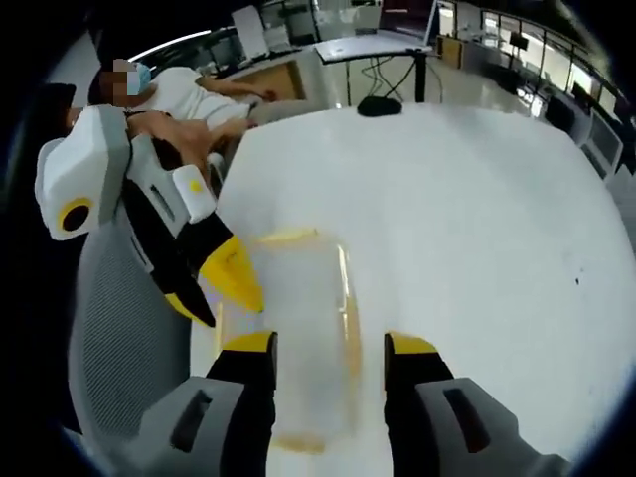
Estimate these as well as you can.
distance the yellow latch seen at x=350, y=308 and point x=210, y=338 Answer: 17.7 centimeters
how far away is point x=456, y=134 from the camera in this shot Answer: 32.0 centimeters
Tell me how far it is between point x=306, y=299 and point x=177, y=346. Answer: 21.8 centimeters
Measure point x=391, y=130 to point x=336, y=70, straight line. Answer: 192.6 centimeters
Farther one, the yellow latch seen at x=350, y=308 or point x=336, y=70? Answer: Point x=336, y=70
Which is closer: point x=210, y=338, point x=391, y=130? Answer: Point x=210, y=338
